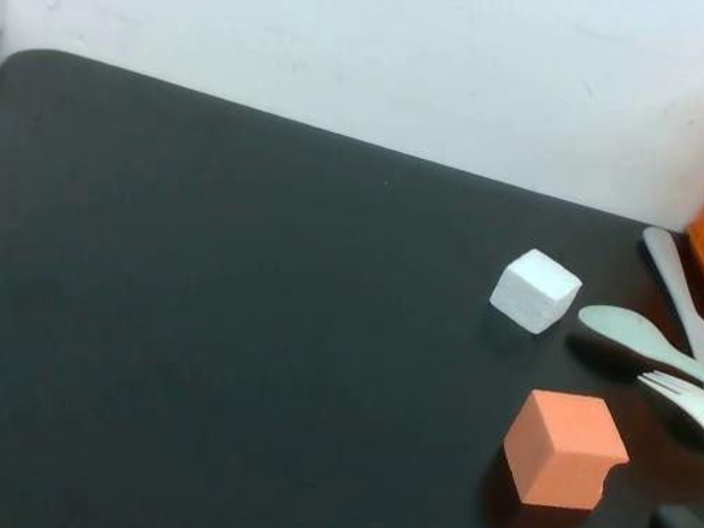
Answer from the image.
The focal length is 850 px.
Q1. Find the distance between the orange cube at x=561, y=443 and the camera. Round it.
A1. 14in

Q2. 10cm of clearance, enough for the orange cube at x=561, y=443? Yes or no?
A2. yes

